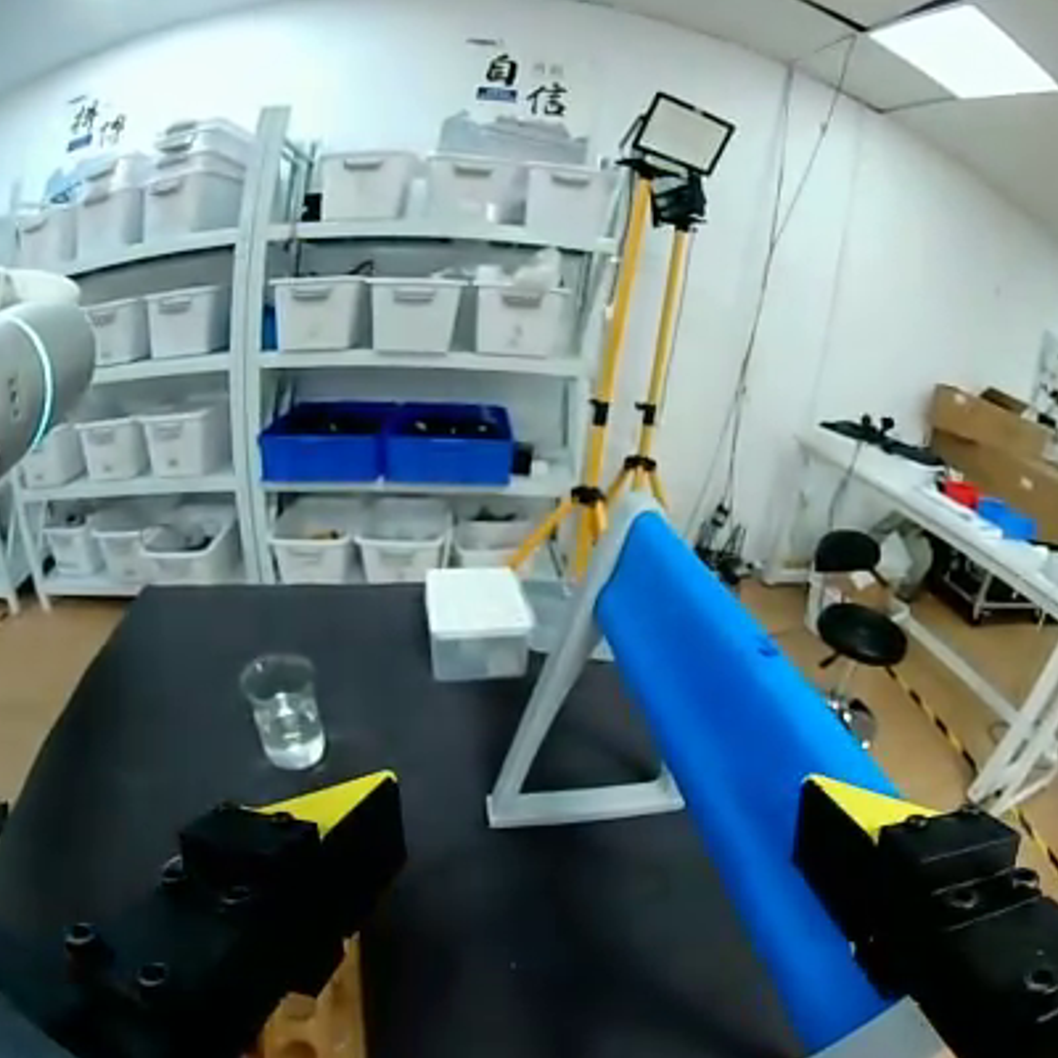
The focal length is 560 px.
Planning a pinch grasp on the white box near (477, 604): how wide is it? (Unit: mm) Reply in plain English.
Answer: The span of the white box near (477, 604) from edge to edge is 103 millimeters.
